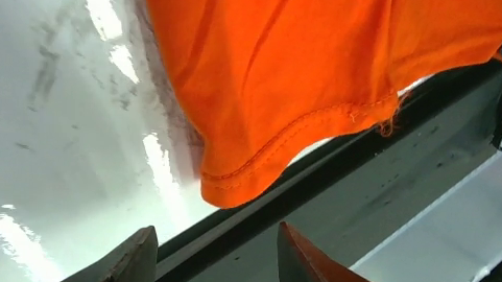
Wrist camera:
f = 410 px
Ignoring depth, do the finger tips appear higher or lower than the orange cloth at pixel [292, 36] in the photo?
In the photo, the finger tips appear lower than the orange cloth at pixel [292, 36].
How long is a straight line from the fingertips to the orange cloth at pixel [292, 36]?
About 8.2 cm straight-line.
